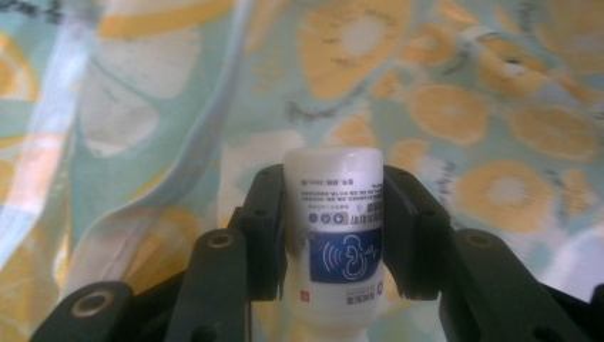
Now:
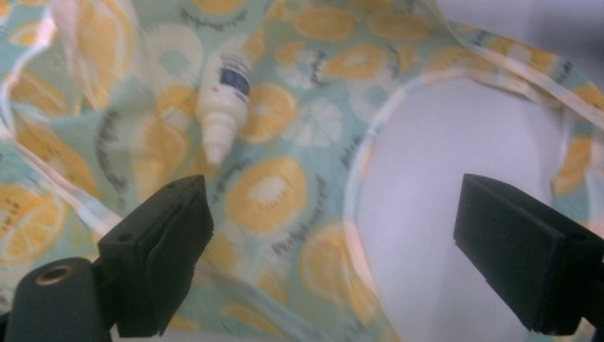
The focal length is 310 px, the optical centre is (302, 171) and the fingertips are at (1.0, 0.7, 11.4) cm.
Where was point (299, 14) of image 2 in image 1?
[416, 91]
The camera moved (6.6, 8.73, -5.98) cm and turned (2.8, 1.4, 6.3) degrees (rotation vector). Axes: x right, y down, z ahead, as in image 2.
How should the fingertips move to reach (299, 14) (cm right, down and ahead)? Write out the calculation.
Match in image 1: (416, 91)
Lens distortion: small
Corrected for the turn = (416, 91) rotated by (-2.8, -1.4, -6.3) degrees = (398, 96)
Shift in x = 398 - 299 = 99 px
Pixels from centre = 398 - 302 = 96 px
Depth = (focal length × move right - pixels from centre × move ahead) / shift = (310 × 6.6 - 96 × (-5.98)) / 99 = (2046 - (-574.08)) / 99 = 2620.08 / 99 = 26.5 cm
Right of the camera = (x - centre x) × depth / focal length = (299 - 302) × 26.5 / 310 = -0.3 cm
Down from the camera = (y - centre y) × depth / focal length = (14 - 171) × 26.5 / 310 = -13.4 cm
Offset = (right, down, depth) - fingertips = (-0.3, -13.4, 26.5) - (1.0, 0.7, 11.4) = (-1.3, -14.1, 15.1) cm
Between the fingers? no
